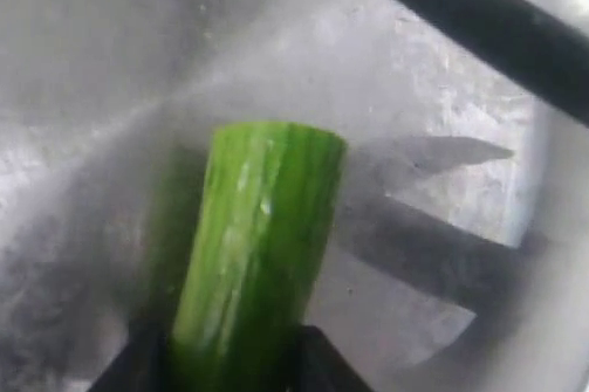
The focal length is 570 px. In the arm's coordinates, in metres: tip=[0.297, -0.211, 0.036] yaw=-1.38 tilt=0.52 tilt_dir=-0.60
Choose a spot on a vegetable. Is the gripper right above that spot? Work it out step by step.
Vegetable: pixel (252, 290)
Where the gripper would land: (228, 371)
Error right in the image ≈ -0.004 m
Error up in the image ≈ 0.019 m
Image right, in the arm's axes = (cos(yaw), sin(yaw)) = (cos(-1.38), sin(-1.38)) = (0.190, -0.982)
Image up, in the arm's axes = (-sin(yaw), cos(yaw)) = (0.982, 0.190)
Move = error right * image right + error up * image up = -0.004 * (0.190, -0.982) + 0.019 * (0.982, 0.190) = (0.018, 0.008) m
Goal = tip + move = (0.297, -0.211) + (0.018, 0.008) = (0.315, -0.203) m
Distance to move = sqrt(0.018^2 + 0.008^2) = 0.01970 m
Lined up (within 0.02 m)? 0.01970 < 0.02, so yes
